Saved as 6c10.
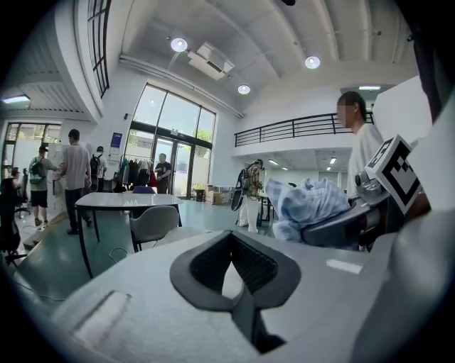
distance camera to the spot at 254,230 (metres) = 2.0
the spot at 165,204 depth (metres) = 1.0
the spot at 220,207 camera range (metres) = 3.7
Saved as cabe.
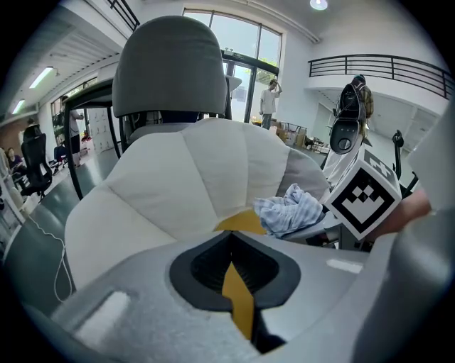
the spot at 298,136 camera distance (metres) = 3.4
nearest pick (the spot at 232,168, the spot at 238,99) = spot at 232,168
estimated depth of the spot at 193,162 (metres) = 0.3
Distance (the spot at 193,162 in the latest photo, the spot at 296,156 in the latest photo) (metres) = 0.4
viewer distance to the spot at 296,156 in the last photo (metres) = 0.4
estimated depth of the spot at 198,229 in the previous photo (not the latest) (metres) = 1.1
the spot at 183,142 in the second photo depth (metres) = 0.3
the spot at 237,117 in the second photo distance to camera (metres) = 3.3
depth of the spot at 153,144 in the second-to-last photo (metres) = 3.2
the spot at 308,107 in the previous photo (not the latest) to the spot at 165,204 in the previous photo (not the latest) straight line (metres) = 5.0
